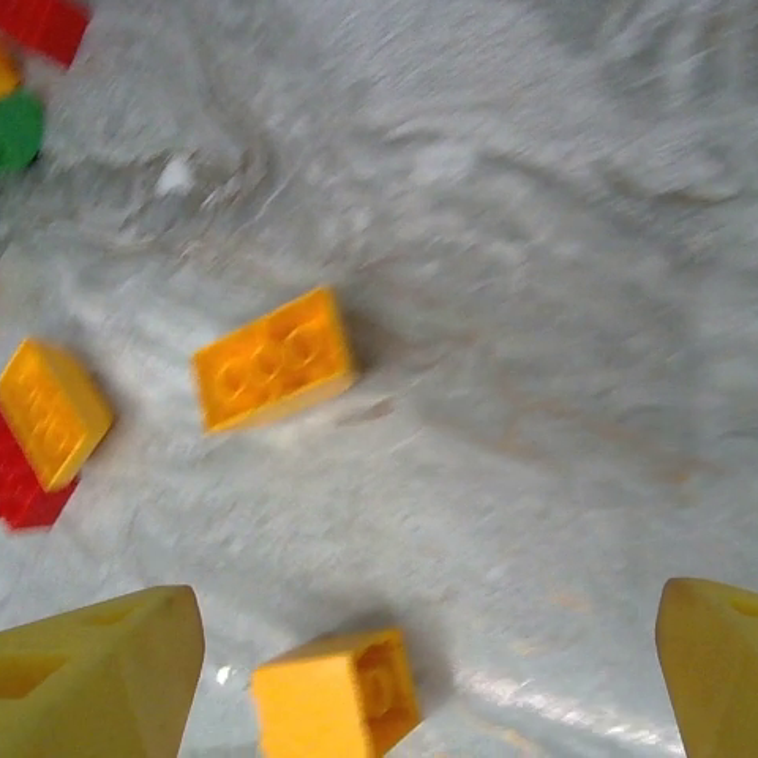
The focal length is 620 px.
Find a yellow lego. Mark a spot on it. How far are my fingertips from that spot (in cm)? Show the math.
Where the fingertips would meet: pixel (430, 613), depth ~ 9.3 cm
Yellow lego: pixel (286, 362), depth ~ 21.2 cm
Ahead = object depth - fingertip depth = 21.2 - 9.3 = 11.9 cm
Right of the fingertips ~ -4.8 cm
Down from the fingertips ~ -4.1 cm
Straight-line distance = sqrt(ahead**2 + right**2 + down**2) = sqrt(11.9**2 + (-4.8)**2 + (-4.1)**2) = 13.5 cm
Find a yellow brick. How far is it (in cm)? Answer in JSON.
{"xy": [54, 409], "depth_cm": 26.6}
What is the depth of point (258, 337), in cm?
21.9
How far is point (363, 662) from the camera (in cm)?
19.5
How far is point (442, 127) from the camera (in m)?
0.218
